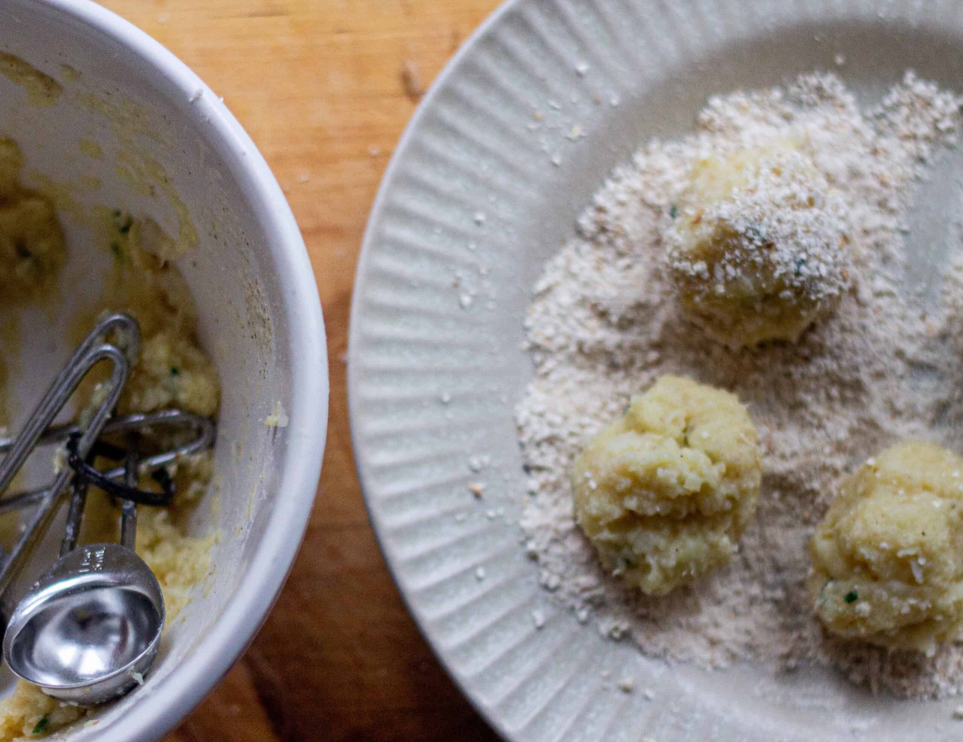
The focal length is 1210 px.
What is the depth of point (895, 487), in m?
0.31
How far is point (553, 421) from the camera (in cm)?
32.3
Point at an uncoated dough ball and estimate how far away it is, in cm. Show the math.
Position in the image: (669, 484)
Endpoints: (625, 578), (714, 390)
Span in pixels = √((714 - 625)² + (578 - 390)²) = 208 px
Actual span ≈ 5.3 cm
Depth = focal length · actual span / span in pixels = 1210 · 5.3 / 208 = 30.8 cm
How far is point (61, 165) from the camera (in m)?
0.29
